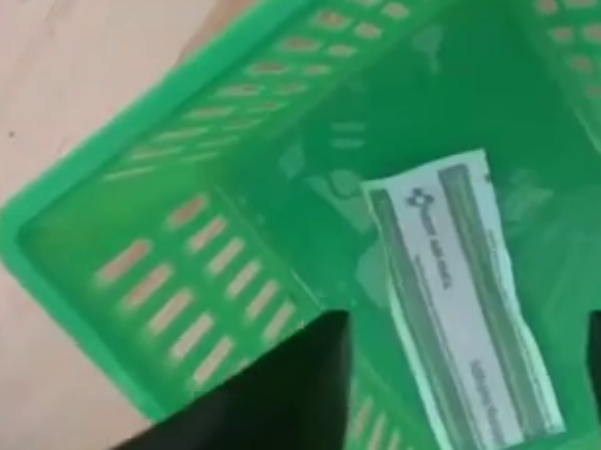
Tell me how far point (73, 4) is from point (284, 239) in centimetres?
7.5

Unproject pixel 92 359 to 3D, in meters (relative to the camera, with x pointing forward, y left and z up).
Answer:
(0.127, 0.038, -0.025)

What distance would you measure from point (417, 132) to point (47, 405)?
14.6 cm

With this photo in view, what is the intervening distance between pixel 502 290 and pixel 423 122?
0.05 metres

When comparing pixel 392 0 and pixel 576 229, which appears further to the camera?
pixel 576 229

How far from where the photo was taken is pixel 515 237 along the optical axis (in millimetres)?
154

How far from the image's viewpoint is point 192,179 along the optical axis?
6.29 inches

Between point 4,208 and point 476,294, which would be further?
point 476,294

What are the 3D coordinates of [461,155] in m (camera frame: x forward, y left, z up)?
(0.149, -0.039, 0.017)

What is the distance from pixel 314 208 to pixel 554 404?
85 mm

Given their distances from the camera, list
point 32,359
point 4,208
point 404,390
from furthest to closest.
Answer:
1. point 32,359
2. point 404,390
3. point 4,208

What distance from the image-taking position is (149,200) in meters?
0.15

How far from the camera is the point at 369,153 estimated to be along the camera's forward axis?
0.16 m

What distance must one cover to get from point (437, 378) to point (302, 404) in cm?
10.2

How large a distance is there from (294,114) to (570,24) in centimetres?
6.9

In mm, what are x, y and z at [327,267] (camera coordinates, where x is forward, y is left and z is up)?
(170, -8, -11)

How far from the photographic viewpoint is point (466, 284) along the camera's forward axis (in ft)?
0.52

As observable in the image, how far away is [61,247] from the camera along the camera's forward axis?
127mm

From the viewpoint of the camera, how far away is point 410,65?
146 mm

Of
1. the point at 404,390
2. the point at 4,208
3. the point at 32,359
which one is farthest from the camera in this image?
the point at 32,359

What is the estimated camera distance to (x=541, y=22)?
0.427 feet

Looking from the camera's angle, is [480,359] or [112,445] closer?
[480,359]

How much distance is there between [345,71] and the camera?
0.15 meters
